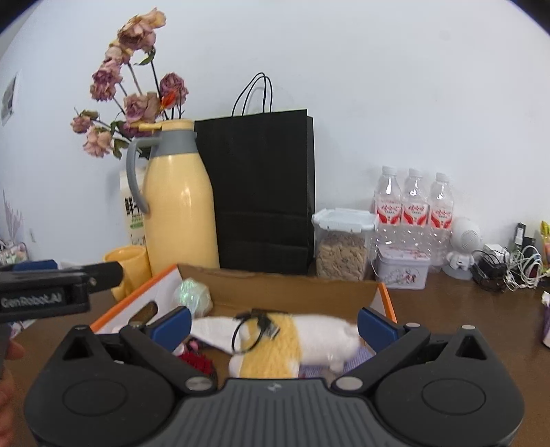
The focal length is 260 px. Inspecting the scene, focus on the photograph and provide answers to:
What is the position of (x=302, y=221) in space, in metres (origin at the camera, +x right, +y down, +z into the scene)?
(0.051, -0.051, 0.483)

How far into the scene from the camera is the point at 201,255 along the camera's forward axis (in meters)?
0.44

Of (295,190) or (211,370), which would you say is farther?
(295,190)

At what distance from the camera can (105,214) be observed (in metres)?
0.78

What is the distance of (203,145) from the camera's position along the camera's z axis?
1.647 feet

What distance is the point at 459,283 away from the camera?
1.497 ft

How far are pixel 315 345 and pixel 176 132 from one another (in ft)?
1.26

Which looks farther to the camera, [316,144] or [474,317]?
[316,144]

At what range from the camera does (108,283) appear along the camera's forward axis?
0.489 ft

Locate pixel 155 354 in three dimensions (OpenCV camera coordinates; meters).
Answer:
(-0.036, 0.032, 0.066)

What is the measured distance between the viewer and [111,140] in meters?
0.45

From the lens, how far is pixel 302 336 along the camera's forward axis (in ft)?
0.75

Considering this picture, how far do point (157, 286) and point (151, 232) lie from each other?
11.0 centimetres

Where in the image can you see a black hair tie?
[253,328]

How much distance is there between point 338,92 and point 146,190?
0.45 meters

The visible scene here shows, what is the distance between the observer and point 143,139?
340 mm

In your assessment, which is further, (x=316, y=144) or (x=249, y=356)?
(x=316, y=144)

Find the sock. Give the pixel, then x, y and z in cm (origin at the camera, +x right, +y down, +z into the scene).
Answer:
[275,339], at (0.0, 7.9, 21.5)

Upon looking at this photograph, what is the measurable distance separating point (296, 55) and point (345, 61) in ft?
0.38
